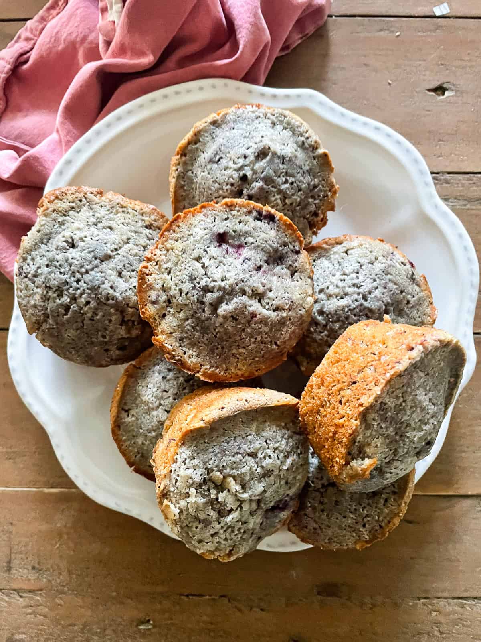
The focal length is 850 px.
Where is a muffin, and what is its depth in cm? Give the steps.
Location: (226, 289)
Opposite edges: (205, 379), (249, 202)
Size in pixels = sqrt((249 - 205)**2 + (379 - 202)**2) = 182 px
True size ~ 7.4 cm
Depth = focal length * true size / size in pixels = 850 * 7.4 / 182 = 34.6 cm
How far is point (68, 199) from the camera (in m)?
0.363
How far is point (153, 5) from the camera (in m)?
0.388
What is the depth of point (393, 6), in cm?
42.8
